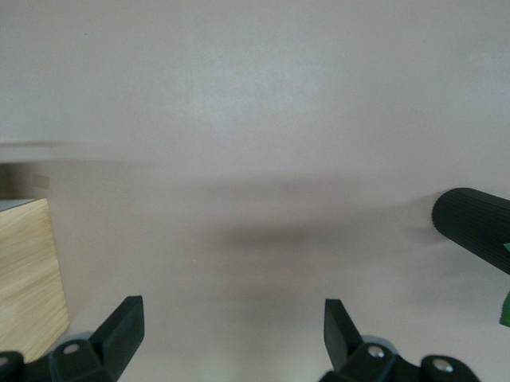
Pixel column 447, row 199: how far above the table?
approx. 0.9 inches

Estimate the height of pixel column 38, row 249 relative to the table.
approx. 1.6 inches

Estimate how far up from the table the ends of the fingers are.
approx. 15.1 inches

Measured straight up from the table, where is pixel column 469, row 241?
approx. 4.1 inches

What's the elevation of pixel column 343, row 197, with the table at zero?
approx. 0.0 inches

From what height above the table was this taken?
approx. 20.9 inches

